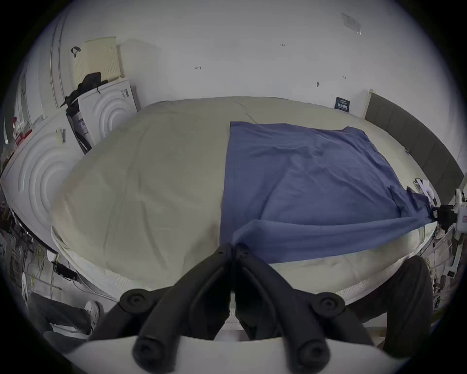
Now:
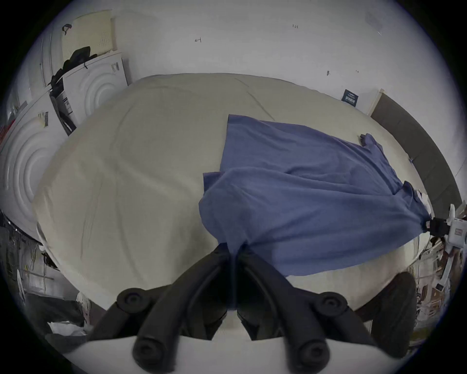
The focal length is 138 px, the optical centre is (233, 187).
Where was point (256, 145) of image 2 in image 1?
[254, 153]
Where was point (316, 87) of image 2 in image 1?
[309, 99]
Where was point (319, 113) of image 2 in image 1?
[310, 122]
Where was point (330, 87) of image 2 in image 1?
[322, 98]
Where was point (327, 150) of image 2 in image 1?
[315, 151]
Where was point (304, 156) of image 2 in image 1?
[293, 158]
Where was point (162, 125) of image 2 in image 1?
[176, 143]
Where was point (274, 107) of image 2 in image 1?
[268, 122]
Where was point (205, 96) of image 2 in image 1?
[209, 119]
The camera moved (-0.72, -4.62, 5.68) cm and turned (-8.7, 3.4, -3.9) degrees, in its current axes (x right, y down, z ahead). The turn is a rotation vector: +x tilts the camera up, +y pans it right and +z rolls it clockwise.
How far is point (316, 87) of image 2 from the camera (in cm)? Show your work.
Same point in image 1: (309, 99)
Lens distortion: too large to triangulate
Depth ≈ 77.5 cm
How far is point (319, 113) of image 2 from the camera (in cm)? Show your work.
Same point in image 1: (310, 122)
Lens distortion: too large to triangulate
Depth ≈ 42.4 cm
